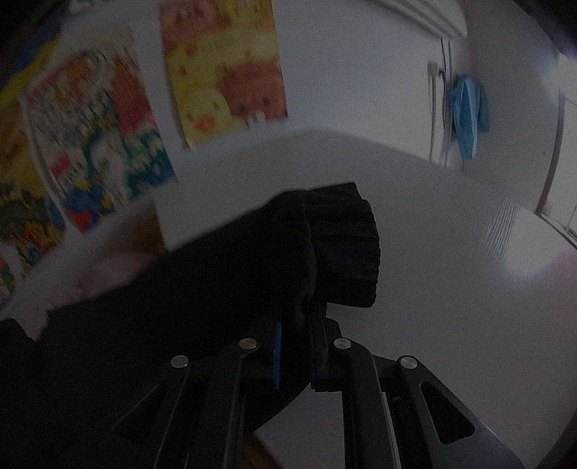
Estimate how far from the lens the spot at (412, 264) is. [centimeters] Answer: 19.6 centimetres
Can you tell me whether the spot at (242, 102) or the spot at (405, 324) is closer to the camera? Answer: the spot at (405, 324)
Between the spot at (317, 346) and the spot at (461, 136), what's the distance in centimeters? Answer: 130.6 centimetres
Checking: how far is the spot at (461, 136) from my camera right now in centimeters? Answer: 81.0 centimetres
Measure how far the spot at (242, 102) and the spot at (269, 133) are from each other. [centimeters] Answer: 8.6 centimetres
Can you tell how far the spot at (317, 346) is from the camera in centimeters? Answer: 7.5 centimetres
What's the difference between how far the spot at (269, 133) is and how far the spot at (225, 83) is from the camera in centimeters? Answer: 10.2 centimetres
